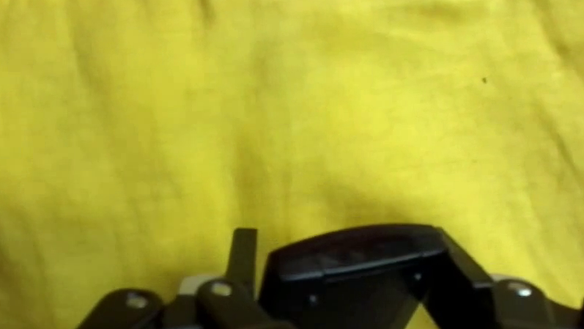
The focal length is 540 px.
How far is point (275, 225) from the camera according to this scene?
0.18m

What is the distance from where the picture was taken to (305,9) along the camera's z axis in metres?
0.19

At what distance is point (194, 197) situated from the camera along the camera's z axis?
0.572ft

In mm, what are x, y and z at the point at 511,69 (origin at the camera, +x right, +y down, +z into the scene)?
(87, -37, 229)

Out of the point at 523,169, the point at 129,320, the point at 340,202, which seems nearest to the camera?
the point at 129,320

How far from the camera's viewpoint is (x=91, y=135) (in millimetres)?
167

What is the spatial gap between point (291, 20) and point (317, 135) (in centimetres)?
4.1

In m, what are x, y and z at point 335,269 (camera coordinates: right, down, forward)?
(0.011, 0.027, 0.139)

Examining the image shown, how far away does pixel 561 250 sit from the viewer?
21.1cm

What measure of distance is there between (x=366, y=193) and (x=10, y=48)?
0.419 ft

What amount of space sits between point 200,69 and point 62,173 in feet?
0.18

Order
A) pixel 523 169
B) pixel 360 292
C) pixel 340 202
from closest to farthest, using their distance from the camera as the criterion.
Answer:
pixel 360 292 < pixel 340 202 < pixel 523 169

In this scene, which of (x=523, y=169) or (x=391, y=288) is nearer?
(x=391, y=288)

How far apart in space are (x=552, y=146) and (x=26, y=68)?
19.3 centimetres

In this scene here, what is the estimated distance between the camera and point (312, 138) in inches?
7.40

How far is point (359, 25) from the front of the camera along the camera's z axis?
20.5 cm

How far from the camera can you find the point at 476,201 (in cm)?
21.0

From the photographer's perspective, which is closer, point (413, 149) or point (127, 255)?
point (127, 255)

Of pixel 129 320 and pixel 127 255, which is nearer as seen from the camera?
pixel 129 320

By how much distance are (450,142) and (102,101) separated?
130 mm

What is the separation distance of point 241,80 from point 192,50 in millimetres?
19

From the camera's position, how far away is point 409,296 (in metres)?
0.16

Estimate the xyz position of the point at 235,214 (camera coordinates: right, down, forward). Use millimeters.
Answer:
(-19, 17, 179)
